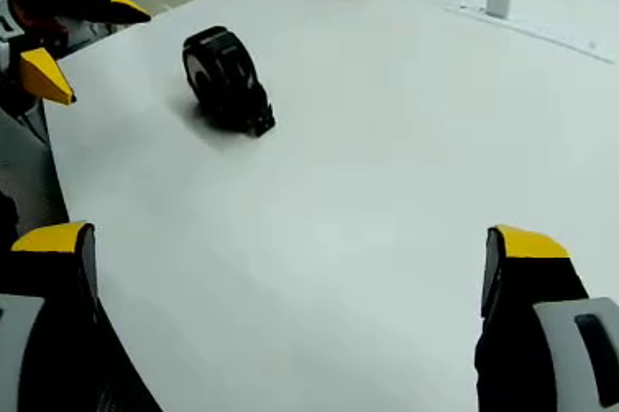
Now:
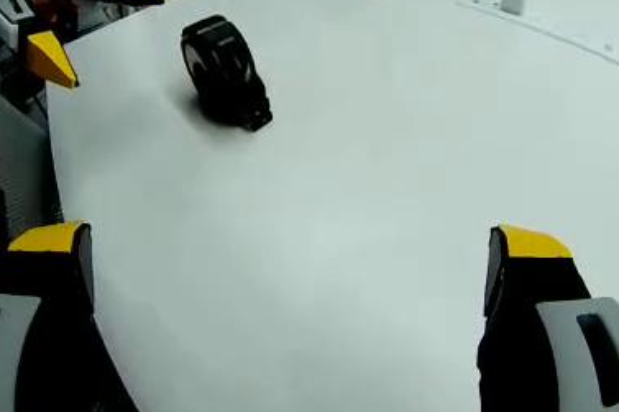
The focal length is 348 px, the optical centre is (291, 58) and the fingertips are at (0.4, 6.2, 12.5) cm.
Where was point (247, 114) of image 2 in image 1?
[250, 120]
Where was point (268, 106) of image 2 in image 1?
[271, 112]
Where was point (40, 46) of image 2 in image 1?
[33, 63]
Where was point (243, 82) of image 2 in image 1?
[246, 90]
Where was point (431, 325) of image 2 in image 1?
[428, 327]
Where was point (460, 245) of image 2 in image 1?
[457, 248]
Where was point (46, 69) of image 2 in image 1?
[40, 86]
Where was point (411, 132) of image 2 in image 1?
[408, 132]
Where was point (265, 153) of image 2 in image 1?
[265, 158]
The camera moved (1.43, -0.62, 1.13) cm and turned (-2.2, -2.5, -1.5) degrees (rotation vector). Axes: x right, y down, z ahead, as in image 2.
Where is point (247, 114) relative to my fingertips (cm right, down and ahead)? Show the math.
Same point in image 1: (250, 120)
Lens distortion: small
With the camera's turn undone = (250, 120) rotated by (2.2, 2.5, 1.5) degrees = (264, 105)
Shift in x = 264 − 247 = 17 px
Pixels from centre = 264 − 291 = -27 px
Depth = (focal length × move right − pixels from centre × move ahead) / shift = (348 × 1.43 − (-27) × 1.13) / 17 = (497.64 − (-30.51)) / 17 = 528.15 / 17 = 31.1 cm
Right of the camera ≈ -4.1 cm
Down from the camera ≈ 5.0 cm
Offset = (right, down, depth) − fingertips = (-4.1, 5.0, 31.1) − (0.4, 6.2, 12.5) = (-4.5, -1.2, 18.6) cm
Between the fingers? no
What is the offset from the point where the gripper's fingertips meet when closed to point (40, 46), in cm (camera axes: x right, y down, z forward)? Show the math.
Same point in image 1: (33, 63)
Lens distortion: too large to triangulate
Estimated depth ≈ 18.5 cm
Right of the camera ≈ -16.5 cm
Down from the camera ≈ -0.8 cm
Offset = (right, down, depth) − fingertips = (-16.5, -0.8, 18.5) − (0.4, 6.2, 12.5) = (-16.9, -7.0, 6.0) cm
Between the fingers? no
